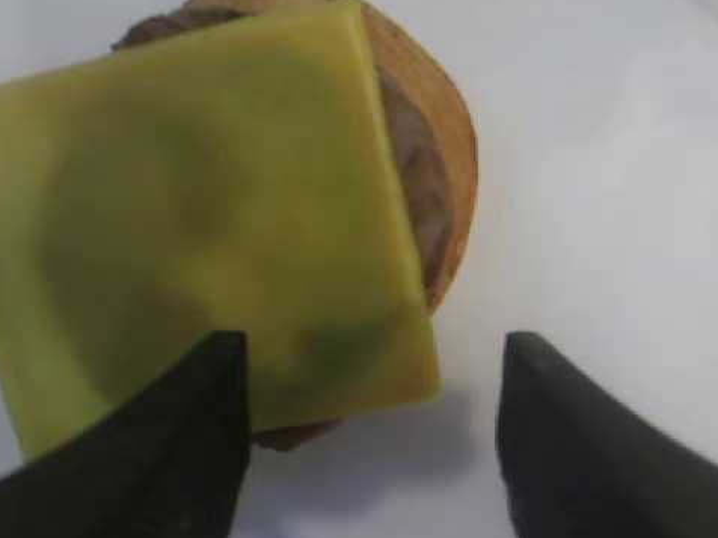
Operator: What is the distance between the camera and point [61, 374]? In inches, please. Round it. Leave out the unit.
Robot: 6
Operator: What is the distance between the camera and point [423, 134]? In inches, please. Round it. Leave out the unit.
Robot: 6
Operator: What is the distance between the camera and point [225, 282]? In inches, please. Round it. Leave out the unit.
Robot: 6
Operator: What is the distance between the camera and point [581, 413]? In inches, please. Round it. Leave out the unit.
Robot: 4
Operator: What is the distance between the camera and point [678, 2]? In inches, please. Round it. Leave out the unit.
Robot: 7
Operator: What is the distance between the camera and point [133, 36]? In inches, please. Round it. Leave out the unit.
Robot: 6
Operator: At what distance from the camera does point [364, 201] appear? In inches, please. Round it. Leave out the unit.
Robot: 6
